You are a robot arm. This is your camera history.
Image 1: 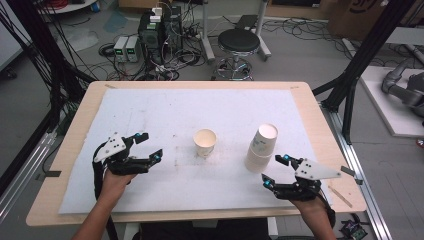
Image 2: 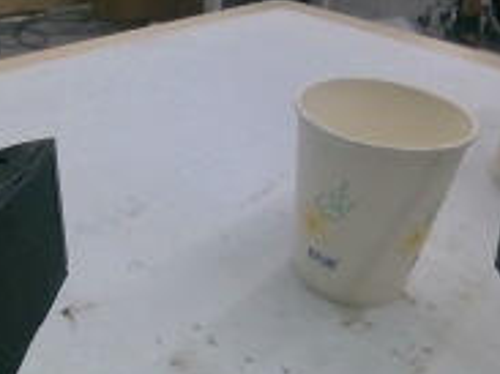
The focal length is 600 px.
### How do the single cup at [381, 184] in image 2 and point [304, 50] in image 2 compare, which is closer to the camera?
single cup at [381, 184] in image 2

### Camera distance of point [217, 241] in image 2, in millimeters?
288

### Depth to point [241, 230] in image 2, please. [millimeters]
298

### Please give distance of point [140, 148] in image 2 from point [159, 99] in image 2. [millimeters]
80

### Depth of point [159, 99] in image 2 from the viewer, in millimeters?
430

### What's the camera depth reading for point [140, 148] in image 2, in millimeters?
361

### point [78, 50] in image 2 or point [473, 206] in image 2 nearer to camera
point [473, 206] in image 2

